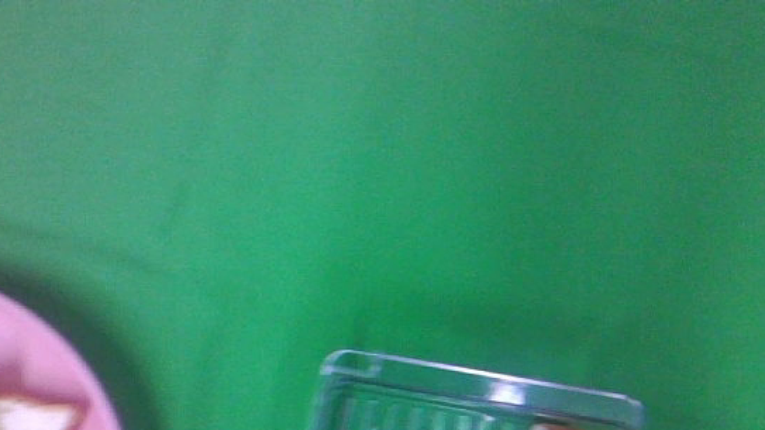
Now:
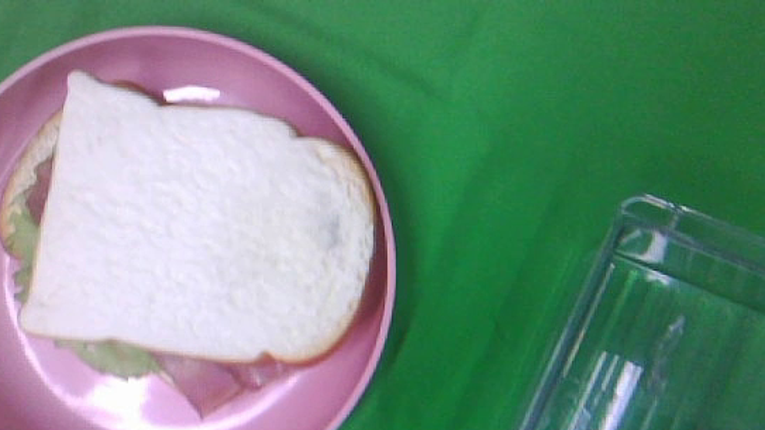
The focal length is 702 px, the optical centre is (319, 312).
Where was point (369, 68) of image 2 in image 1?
[82, 254]
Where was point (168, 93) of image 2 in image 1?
out of view
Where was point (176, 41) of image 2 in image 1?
out of view
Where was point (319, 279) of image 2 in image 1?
out of view
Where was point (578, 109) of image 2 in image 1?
[291, 261]
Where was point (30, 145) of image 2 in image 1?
out of view
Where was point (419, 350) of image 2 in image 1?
out of view
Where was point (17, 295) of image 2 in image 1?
out of view
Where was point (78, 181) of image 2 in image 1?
out of view
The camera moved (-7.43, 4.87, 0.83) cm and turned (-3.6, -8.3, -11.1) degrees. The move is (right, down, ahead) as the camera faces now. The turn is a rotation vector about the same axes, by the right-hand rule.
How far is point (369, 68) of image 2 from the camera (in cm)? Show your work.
In image 1: (82, 254)
Lens distortion: small
With the camera's turn undone = (82, 254) rotated by (3.6, 8.3, 11.1) degrees = (208, 179)
Shift in x = 208 - 369 = -161 px
Pixels from centre = 208 - 319 = -111 px
Depth = (focal length · move right - pixels from centre · move ahead) / shift = (702 · (-7.43) - (-111) · 0.83) / (-161) = (-5215.86 - (-92.13)) / (-161) = -5123.73 / (-161) = 31.8 cm
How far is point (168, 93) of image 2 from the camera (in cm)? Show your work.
In image 1: out of view, so can't triangulate
Estimated depth ≈ 31.8 cm
